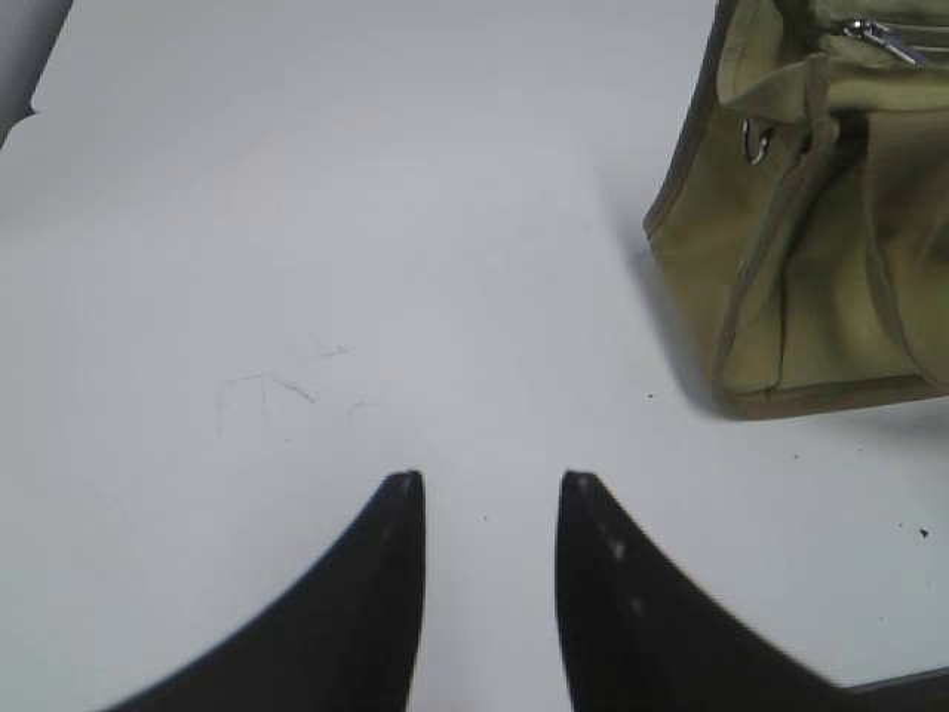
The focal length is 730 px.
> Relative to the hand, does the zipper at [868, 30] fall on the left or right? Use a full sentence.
From the hand's current position, the zipper at [868, 30] is to the right.
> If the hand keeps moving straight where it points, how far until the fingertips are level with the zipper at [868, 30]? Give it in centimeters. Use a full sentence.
Projected onto the approach axis, the distance from the fingertips to the zipper at [868, 30] comes to 25.7 centimeters.
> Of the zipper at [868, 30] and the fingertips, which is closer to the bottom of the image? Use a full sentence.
The fingertips are closer to the bottom edge than the zipper at [868, 30].
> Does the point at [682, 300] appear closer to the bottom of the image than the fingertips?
No.
